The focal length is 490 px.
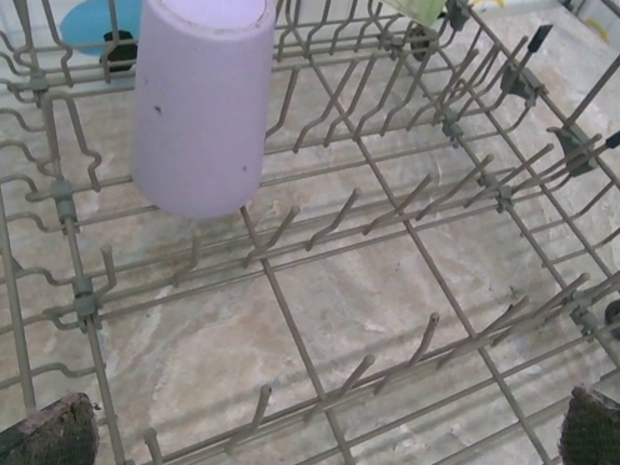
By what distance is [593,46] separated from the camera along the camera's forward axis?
0.615 meters

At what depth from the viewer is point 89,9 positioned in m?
0.416

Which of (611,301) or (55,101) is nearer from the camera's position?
(611,301)

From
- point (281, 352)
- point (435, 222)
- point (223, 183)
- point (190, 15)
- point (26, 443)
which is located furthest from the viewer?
point (435, 222)

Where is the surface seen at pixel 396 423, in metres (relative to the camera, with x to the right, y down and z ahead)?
(0.049, 0.108, 0.271)

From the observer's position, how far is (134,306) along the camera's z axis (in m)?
0.319

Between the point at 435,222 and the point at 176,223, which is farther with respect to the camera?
the point at 435,222

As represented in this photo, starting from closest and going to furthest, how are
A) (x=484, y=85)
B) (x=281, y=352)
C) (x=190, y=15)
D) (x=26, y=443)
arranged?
(x=26, y=443) → (x=190, y=15) → (x=281, y=352) → (x=484, y=85)

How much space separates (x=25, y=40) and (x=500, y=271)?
408 millimetres

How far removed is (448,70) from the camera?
52.2cm

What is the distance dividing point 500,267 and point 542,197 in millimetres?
99

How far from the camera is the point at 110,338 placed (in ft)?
1.007

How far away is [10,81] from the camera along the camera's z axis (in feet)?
1.194

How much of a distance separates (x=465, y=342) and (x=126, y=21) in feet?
1.273

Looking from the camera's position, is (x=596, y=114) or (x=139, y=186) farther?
(x=596, y=114)

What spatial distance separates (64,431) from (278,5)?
468mm

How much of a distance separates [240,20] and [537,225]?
1.036 feet

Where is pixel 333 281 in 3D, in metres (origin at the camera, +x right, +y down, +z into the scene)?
(0.017, 0.036, 0.356)

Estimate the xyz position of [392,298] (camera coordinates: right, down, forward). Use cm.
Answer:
(6.0, 4.9, 35.6)

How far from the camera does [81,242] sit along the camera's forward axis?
342 millimetres

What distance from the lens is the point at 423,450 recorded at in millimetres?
297

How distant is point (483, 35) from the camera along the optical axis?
1.929 ft

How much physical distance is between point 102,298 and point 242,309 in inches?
3.56
